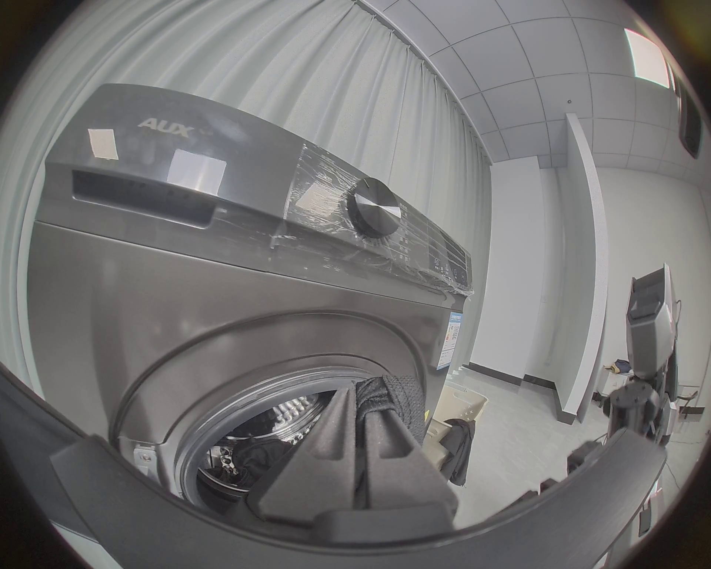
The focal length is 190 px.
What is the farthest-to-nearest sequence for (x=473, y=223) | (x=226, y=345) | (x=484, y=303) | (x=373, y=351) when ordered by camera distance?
(x=484, y=303)
(x=473, y=223)
(x=373, y=351)
(x=226, y=345)

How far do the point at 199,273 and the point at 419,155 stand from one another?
140.9 centimetres

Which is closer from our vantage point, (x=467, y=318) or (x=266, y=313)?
(x=266, y=313)

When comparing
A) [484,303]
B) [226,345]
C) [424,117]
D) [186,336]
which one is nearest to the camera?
[186,336]

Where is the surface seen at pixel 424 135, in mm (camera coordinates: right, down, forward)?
(490, -1073, 1126)

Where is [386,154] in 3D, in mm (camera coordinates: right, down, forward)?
(163, -702, 917)

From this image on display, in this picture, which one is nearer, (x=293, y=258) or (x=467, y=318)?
(x=293, y=258)

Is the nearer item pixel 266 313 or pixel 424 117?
pixel 266 313

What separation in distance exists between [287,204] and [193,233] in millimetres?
68

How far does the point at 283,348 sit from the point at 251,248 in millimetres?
90

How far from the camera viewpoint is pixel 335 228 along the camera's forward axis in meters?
0.154

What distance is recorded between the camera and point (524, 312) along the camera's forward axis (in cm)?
178.3

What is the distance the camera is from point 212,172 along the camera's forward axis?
9.5 centimetres

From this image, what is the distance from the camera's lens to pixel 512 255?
1966 millimetres

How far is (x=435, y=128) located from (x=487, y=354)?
2.473 m

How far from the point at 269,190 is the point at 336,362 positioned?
17.3 cm

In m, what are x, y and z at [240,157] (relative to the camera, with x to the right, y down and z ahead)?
(-0.080, -0.088, 0.107)

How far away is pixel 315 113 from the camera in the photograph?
652 mm

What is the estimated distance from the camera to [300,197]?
0.135 m

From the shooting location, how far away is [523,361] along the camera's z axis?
1.688 m

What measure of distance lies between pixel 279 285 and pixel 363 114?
111.3cm

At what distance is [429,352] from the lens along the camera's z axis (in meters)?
0.292

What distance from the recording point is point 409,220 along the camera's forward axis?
0.737 ft
